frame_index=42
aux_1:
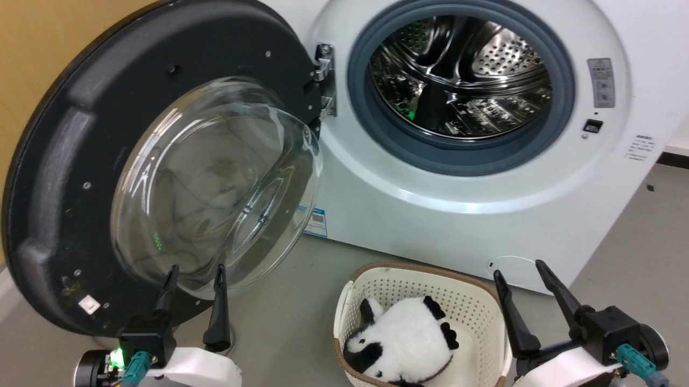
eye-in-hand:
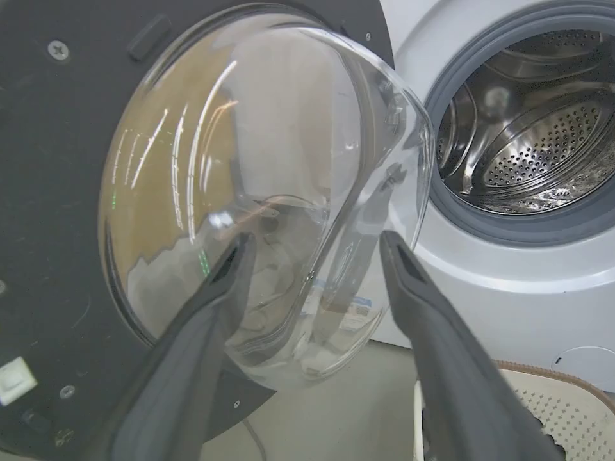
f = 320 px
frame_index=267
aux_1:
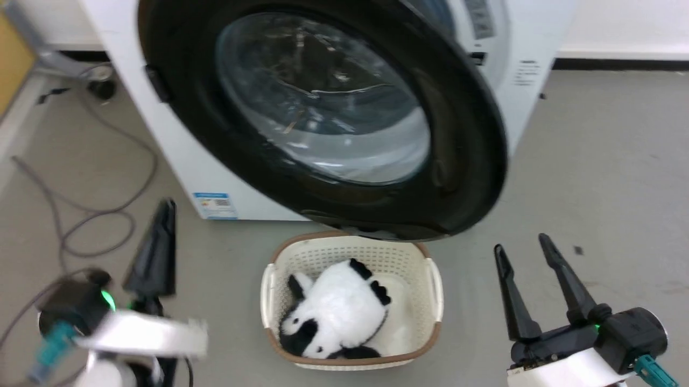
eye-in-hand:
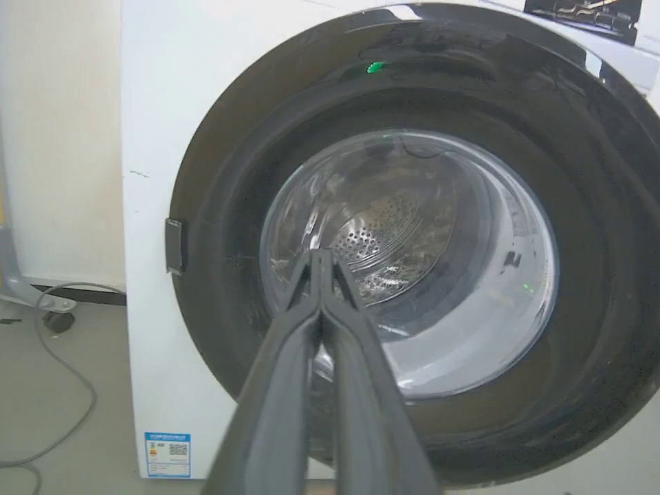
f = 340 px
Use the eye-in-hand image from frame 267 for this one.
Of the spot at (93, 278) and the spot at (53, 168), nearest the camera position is the spot at (53, 168).
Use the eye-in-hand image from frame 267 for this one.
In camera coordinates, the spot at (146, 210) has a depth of 0.376 m.
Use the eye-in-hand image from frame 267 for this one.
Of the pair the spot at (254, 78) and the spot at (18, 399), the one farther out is the spot at (18, 399).
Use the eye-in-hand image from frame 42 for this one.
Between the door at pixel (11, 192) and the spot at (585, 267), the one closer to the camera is the door at pixel (11, 192).
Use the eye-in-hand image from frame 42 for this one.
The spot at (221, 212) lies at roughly 0.197 m from the camera.
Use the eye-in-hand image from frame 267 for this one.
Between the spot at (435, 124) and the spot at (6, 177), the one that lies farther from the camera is the spot at (6, 177).
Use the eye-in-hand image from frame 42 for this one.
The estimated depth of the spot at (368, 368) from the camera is 0.684 m.
